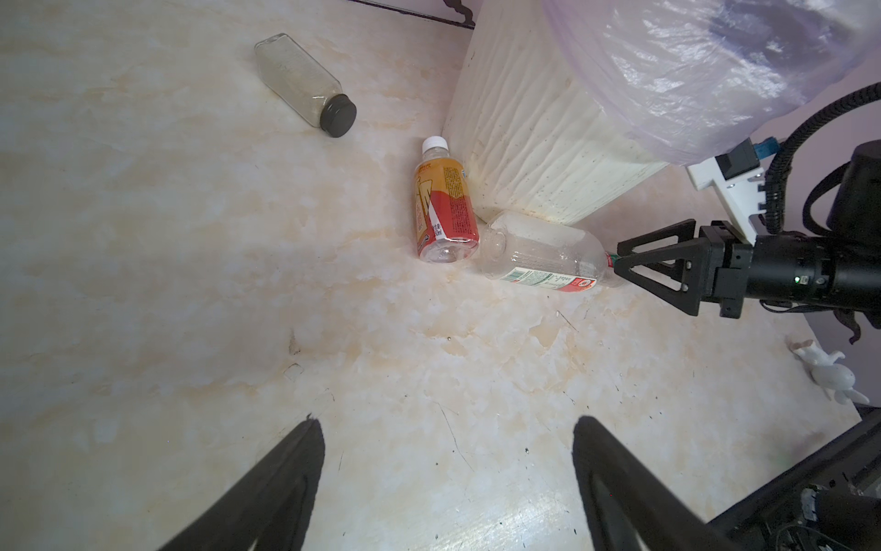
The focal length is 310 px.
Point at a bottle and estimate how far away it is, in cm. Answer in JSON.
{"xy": [298, 79], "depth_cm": 32.0}
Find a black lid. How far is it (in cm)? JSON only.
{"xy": [337, 113], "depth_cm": 32.6}
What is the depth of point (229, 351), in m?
0.246
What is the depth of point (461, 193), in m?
0.312
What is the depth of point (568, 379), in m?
0.335
